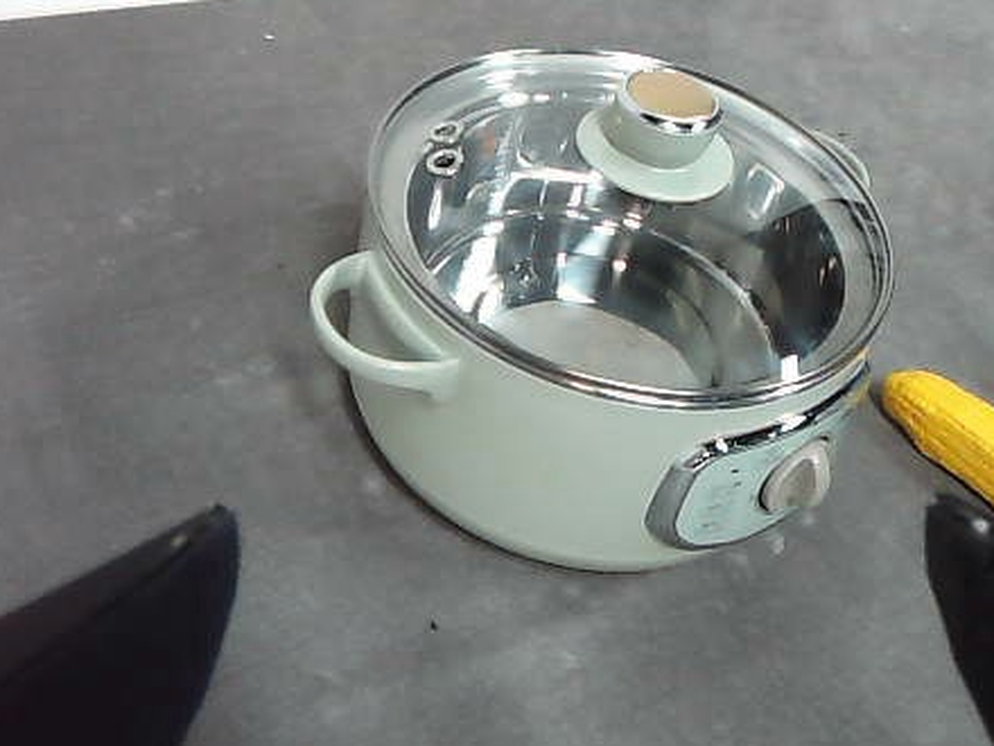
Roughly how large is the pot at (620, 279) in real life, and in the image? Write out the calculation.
Real size ≈ 21.8 cm
Opposite edges: (366, 216), (850, 410)
Size in pixels = √((850 − 366)² + (410 − 216)²) = 521 px
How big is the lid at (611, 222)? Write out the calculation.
Real size ≈ 23.5 cm
Opposite edges: (376, 144), (882, 313)
Size in pixels = √((882 − 376)² + (313 − 144)²) = 533 px
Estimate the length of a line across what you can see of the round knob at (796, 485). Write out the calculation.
Real size ≈ 3.5 cm
Opposite edges: (770, 512), (828, 455)
Size in pixels = √((828 − 770)² + (512 − 455)²) = 81 px
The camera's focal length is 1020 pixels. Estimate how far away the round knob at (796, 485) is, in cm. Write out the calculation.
Depth = focal length × real size / size in pixels = 1020 × 3.5 / 81 = 44.1 cm
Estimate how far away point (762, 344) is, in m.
0.54
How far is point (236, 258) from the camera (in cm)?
58.1
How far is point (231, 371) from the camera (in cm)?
52.5
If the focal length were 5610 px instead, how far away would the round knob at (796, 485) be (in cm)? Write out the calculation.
Depth = focal length × real size / size in pixels = 5610 × 3.5 / 81 = 242.4 cm
